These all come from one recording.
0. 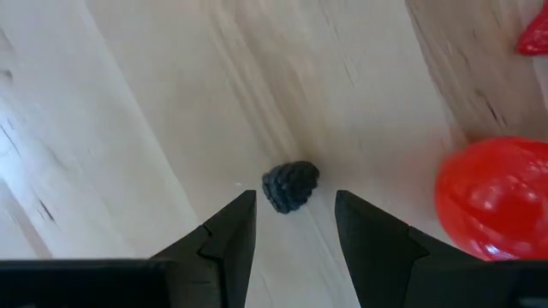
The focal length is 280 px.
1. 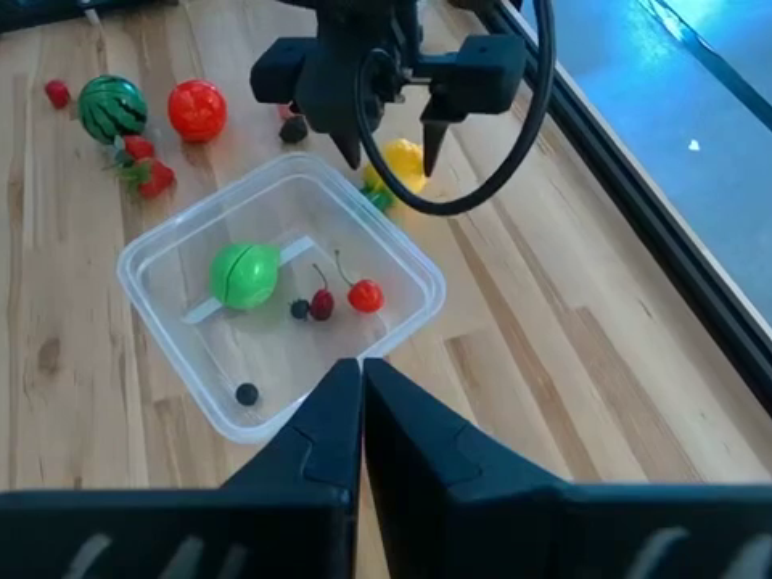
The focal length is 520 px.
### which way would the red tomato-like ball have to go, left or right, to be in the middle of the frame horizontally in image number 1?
right

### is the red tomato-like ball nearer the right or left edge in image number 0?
right

